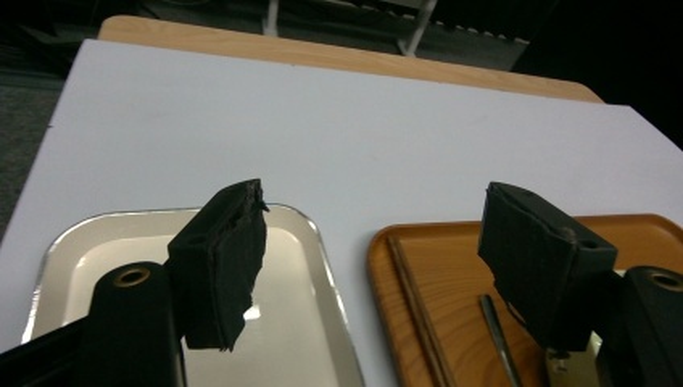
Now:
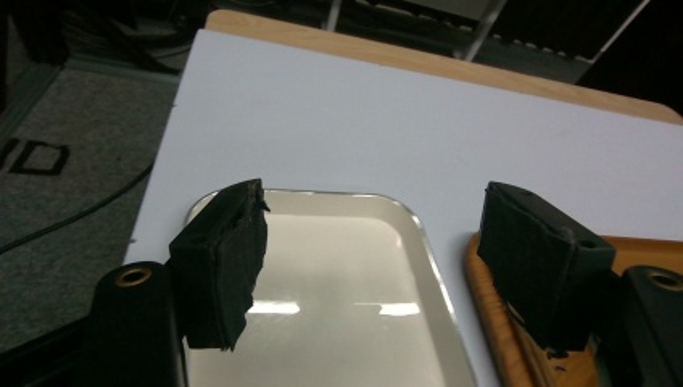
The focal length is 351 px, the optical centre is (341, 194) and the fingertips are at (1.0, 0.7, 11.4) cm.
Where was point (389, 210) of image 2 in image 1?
[286, 218]
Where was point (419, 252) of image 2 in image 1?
[316, 258]
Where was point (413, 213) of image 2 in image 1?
[309, 219]
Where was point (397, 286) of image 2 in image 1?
[295, 292]
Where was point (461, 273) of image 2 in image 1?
[364, 274]
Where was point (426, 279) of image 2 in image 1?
[322, 285]
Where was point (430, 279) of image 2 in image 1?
[326, 286]
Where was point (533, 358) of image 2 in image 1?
[432, 352]
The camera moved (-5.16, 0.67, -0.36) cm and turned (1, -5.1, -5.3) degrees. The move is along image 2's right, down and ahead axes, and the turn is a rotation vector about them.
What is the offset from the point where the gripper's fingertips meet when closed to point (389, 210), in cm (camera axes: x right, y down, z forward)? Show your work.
Match in image 1: (286, 218)
Lens distortion: small
Corrected for the turn = (286, 218) rotated by (-1, 5.1, 5.3) degrees = (315, 220)
Parallax in x = 315 - 389 = -74 px
Pixels from centre = 315 - 341 = -26 px
Depth = (focal length × move right - pixels from centre × move ahead) / parallax = (351 × (-5.16) - (-26) × (-0.36)) / (-74) = (-1811.16 - 9.36) / (-74) = -1820.52 / (-74) = 24.6 cm
Right of the camera = (x - centre x) × depth / focal length = (389 - 341) × 24.6 / 351 = 3.4 cm
Down from the camera = (y - centre y) × depth / focal length = (210 - 194) × 24.6 / 351 = 1.1 cm
Offset = (right, down, depth) - fingertips = (3.4, 1.1, 24.6) - (1.0, 0.7, 11.4) = (2.4, 0.4, 13.2) cm
Is that point where the fingertips would close? no
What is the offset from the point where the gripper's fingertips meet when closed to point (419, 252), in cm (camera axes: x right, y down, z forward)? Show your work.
Match in image 1: (316, 258)
Lens distortion: small
Corrected for the turn = (316, 258) rotated by (-1, 5.1, 5.3) degrees = (341, 263)
Parallax in x = 341 - 419 = -78 px
Pixels from centre = 341 - 341 = 0 px
Depth = (focal length × move right - pixels from centre × move ahead) / parallax = (351 × (-5.16) - 0 × (-0.36)) / (-78) = (-1811.16 - 0) / (-78) = -1811.16 / (-78) = 23.2 cm
Right of the camera = (x - centre x) × depth / focal length = (419 - 341) × 23.2 / 351 = 5.2 cm
Down from the camera = (y - centre y) × depth / focal length = (252 - 194) × 23.2 / 351 = 3.8 cm
Offset = (right, down, depth) - fingertips = (5.2, 3.8, 23.2) - (1.0, 0.7, 11.4) = (4.2, 3.1, 11.8) cm
Is that point where the fingertips would close? no
